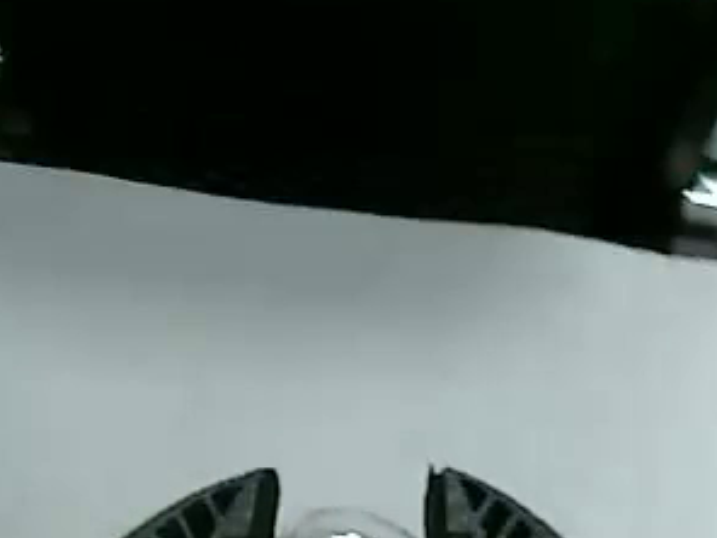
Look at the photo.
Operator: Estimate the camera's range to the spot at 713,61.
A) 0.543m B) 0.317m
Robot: A)
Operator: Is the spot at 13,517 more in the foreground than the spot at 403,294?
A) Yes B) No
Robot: A)
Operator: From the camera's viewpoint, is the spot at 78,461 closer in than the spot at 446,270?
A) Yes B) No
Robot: A)
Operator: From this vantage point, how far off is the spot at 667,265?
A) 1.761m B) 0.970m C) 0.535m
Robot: C)
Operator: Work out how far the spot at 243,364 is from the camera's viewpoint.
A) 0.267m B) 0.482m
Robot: B)
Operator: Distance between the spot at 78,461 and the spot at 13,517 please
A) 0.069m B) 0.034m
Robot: B)
